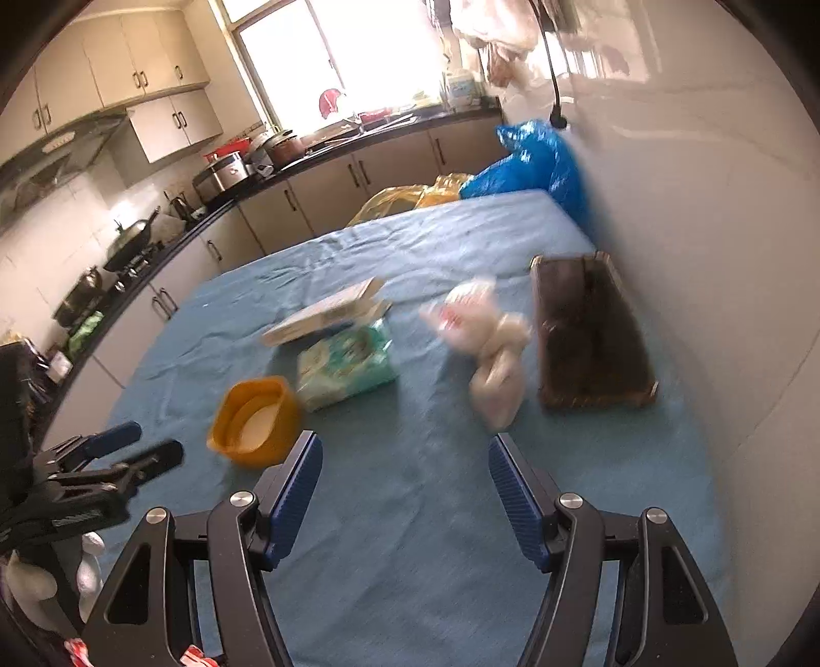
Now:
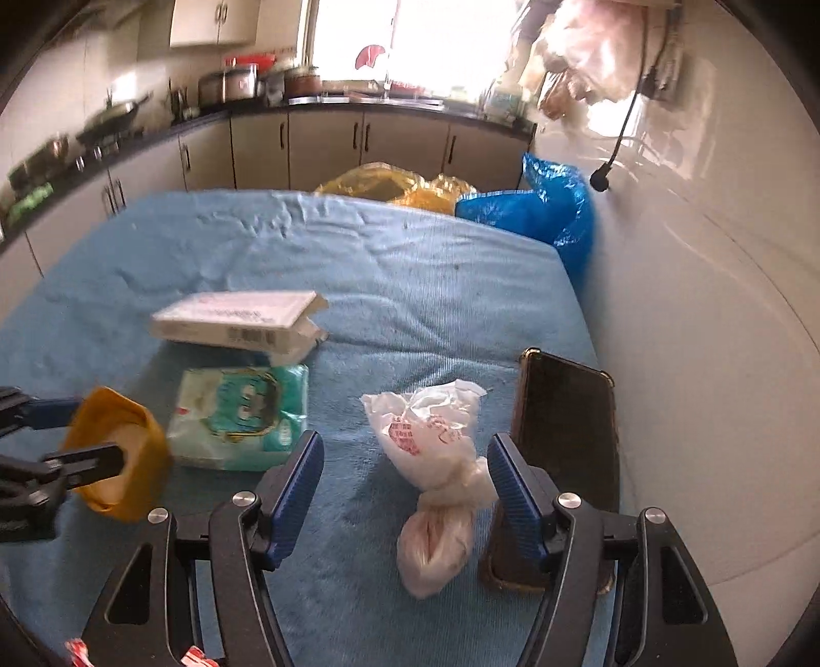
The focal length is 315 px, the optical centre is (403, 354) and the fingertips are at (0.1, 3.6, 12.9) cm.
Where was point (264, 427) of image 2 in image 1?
[364, 357]
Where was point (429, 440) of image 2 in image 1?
[468, 311]
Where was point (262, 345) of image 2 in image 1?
[347, 316]
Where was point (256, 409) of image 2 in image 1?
[356, 350]
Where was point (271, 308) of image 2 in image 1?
[347, 294]
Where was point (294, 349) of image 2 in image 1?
[371, 309]
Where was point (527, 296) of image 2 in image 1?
[527, 230]
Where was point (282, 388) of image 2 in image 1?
[371, 334]
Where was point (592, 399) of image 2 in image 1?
[596, 277]
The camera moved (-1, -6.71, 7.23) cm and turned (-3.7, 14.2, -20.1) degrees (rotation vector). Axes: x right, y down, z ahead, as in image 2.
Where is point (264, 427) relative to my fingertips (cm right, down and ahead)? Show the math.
In image 1: (364, 357)
Lens distortion: small
With the camera's turn undone = (364, 357) rotated by (3.7, -14.2, 20.1) degrees = (287, 308)
Shift in y = 308 - 427 = -119 px
Pixels from centre = 308 - 354 = -46 px
Depth = (focal length × move down - pixels from centre × move ahead) / shift = (315 × (-6.71) - (-46) × 7.23) / (-119) = (-2113.65 - (-332.58)) / (-119) = -1781.07 / (-119) = 15.0 cm
Right of the camera ≈ -7.3 cm
Down from the camera ≈ 3.8 cm
From the fingertips = (right, down, depth) - fingertips = (-7.3, 3.8, 15.0) - (0.1, 3.6, 12.9) = (-7.4, 0.2, 2.1) cm
Would closing now pinch that exact spot? no
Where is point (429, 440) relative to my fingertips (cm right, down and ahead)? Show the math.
In image 1: (468, 311)
Lens distortion: small
With the camera's turn undone = (468, 311) rotated by (3.7, -14.2, 20.1) degrees = (405, 303)
Shift in y = 303 - 440 = -137 px
Pixels from centre = 303 - 354 = -51 px
Depth = (focal length × move down - pixels from centre × move ahead) / shift = (315 × (-6.71) - (-51) × 7.23) / (-137) = (-2113.65 - (-368.73)) / (-137) = -1744.92 / (-137) = 12.7 cm
Right of the camera = (x - centre x) × depth / focal length = (429 - 403) × 12.7 / 315 = 1.0 cm
Down from the camera = (y - centre y) × depth / focal length = (440 - 354) × 12.7 / 315 = 3.5 cm
From the fingertips = (right, down, depth) - fingertips = (1.0, 3.5, 12.7) - (0.1, 3.6, 12.9) = (0.9, -0.1, -0.2) cm
Would closing now pinch that exact spot? yes
